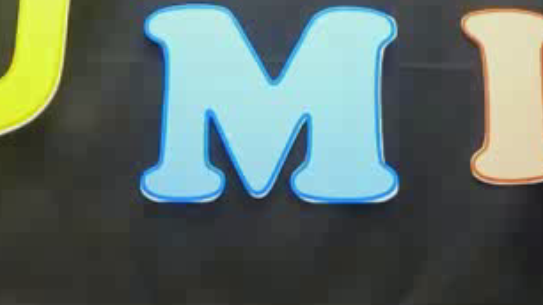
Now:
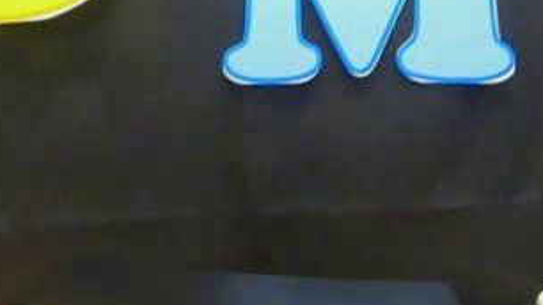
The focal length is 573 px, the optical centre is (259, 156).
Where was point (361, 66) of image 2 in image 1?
[258, 188]
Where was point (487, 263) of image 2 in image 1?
out of view
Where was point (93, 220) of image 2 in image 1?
out of view
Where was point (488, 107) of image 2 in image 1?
[376, 222]
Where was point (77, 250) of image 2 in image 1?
out of view
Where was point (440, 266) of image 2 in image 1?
out of view
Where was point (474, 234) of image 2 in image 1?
out of view
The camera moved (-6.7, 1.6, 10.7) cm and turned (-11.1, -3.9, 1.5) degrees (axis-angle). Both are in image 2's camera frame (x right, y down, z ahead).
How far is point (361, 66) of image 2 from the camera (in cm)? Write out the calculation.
Match in image 1: (258, 188)
Lens distortion: too large to triangulate
Estimated depth ≈ 62.2 cm
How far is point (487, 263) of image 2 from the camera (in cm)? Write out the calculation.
Match in image 1: out of view, so can't triangulate
Estimated depth ≈ 67.5 cm
